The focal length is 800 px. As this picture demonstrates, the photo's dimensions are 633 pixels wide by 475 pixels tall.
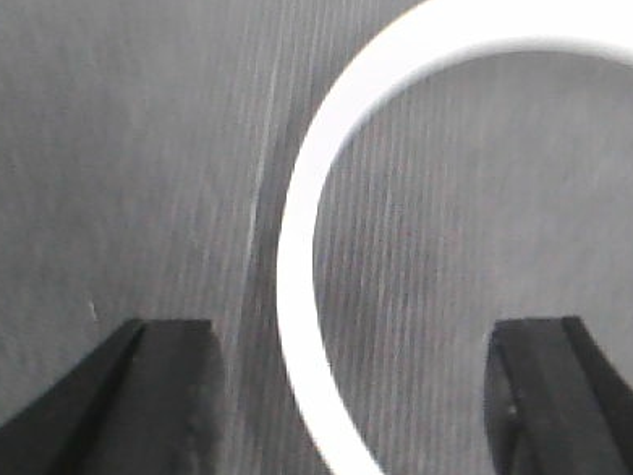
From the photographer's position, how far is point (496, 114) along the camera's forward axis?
0.22m

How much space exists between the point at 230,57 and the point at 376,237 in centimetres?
6.3

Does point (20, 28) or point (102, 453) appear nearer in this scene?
point (102, 453)

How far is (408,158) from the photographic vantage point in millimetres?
213

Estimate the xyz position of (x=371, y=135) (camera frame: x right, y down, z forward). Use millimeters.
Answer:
(15, -27, 213)

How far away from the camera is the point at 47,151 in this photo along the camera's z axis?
20.2cm

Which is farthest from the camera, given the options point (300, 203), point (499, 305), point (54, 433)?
point (499, 305)

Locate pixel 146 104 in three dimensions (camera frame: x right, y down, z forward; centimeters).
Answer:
(-4.4, -3.5, 20.8)

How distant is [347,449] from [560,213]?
0.285 ft

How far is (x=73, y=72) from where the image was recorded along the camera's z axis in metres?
0.21

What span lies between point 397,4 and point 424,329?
93mm

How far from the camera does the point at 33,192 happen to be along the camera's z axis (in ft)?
0.65

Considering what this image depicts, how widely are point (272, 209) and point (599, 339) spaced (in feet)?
0.29

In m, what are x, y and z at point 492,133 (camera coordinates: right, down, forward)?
(0.049, -0.029, 0.218)

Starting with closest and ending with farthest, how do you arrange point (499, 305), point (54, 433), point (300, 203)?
point (54, 433)
point (300, 203)
point (499, 305)

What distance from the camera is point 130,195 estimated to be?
20.2cm

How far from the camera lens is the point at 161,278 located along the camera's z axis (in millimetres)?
198

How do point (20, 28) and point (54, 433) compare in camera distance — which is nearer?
point (54, 433)

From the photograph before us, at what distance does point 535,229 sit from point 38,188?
0.13 metres

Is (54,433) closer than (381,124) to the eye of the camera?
Yes

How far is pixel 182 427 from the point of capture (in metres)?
0.09

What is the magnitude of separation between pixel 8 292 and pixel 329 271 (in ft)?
0.25

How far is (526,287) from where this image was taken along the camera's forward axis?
0.21 m
